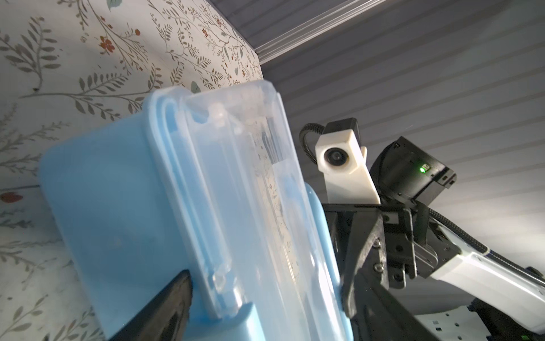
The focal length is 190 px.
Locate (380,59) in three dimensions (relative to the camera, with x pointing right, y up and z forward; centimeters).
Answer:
(33.8, 32.6, 59.8)

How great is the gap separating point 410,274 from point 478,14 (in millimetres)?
725

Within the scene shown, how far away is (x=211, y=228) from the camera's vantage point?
3.46 inches

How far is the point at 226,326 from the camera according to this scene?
8.4 centimetres

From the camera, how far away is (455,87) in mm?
545

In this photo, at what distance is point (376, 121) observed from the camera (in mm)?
621

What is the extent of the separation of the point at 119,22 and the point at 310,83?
1.888 feet

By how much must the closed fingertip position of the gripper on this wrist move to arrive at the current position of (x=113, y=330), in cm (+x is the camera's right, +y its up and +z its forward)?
(-9.6, -4.0, 2.2)

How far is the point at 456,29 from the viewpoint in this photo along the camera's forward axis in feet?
1.741

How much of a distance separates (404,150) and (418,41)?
21.51 inches

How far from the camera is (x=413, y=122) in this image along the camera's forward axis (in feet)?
1.930

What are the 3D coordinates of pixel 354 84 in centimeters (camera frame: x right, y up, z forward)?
(27.0, 26.6, 63.0)

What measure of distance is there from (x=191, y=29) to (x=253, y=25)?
32.6 cm

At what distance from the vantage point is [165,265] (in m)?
0.097

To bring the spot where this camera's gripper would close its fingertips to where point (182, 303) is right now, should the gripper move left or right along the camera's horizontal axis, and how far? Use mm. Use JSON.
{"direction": "left", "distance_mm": 39}

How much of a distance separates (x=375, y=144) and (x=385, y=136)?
0.036 metres

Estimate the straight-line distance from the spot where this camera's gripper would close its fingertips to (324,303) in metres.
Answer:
0.042

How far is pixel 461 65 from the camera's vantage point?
0.536 meters

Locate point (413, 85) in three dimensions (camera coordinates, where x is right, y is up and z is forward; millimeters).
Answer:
(426, 240, 577)

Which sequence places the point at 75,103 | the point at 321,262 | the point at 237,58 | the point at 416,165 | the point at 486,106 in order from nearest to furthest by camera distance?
1. the point at 321,262
2. the point at 75,103
3. the point at 416,165
4. the point at 237,58
5. the point at 486,106

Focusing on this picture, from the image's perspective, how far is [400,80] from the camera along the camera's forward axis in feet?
1.925

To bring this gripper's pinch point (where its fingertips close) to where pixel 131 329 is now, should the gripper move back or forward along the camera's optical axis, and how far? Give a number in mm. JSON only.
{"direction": "back", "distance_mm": 33}

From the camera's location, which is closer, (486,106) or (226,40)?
(226,40)

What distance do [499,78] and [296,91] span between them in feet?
1.818

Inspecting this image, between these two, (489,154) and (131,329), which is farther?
(489,154)

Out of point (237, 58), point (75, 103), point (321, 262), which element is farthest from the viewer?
point (237, 58)

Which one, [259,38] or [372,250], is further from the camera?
[259,38]
